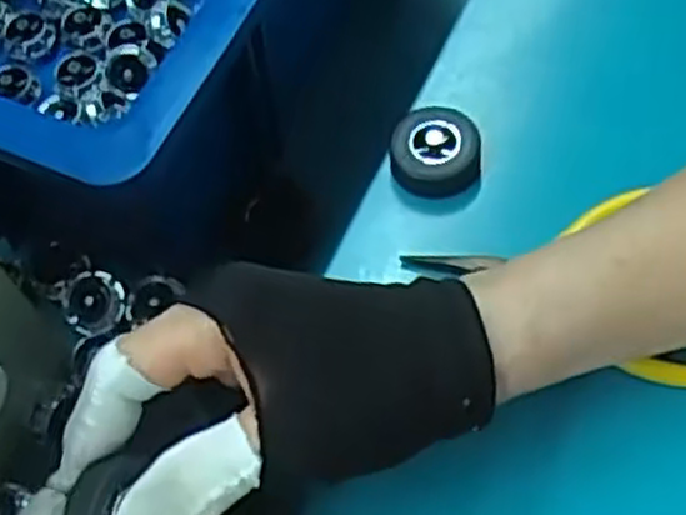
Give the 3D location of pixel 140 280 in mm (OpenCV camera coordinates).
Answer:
(-81, 9, 377)

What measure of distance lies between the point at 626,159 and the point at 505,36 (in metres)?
0.079

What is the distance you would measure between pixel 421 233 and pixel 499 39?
111 mm

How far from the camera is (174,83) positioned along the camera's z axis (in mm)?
297

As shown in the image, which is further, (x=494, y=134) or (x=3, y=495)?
(x=494, y=134)

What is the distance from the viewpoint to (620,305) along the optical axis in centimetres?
30.1

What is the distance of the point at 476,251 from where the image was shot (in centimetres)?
38.5

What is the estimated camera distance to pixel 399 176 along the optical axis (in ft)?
1.321

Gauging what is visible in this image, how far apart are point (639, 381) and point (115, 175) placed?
0.647ft

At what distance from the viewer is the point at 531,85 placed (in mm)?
440

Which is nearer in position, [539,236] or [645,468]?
[645,468]

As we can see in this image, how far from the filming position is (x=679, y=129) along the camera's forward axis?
448mm

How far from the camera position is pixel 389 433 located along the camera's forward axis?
28.5 cm

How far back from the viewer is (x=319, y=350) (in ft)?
0.921

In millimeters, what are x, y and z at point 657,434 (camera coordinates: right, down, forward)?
(112, 63, 345)

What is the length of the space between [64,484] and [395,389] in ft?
0.345

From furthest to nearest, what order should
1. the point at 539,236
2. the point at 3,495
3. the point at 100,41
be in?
the point at 100,41, the point at 539,236, the point at 3,495

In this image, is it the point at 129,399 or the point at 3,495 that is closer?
the point at 129,399

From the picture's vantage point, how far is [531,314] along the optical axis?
0.294 meters

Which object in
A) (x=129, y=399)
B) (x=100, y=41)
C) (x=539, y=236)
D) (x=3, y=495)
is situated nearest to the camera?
(x=129, y=399)

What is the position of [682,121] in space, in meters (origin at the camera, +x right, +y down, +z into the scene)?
(0.157, -0.063, 0.448)

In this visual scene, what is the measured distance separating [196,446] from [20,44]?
0.833ft

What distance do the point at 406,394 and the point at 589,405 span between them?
0.097 metres
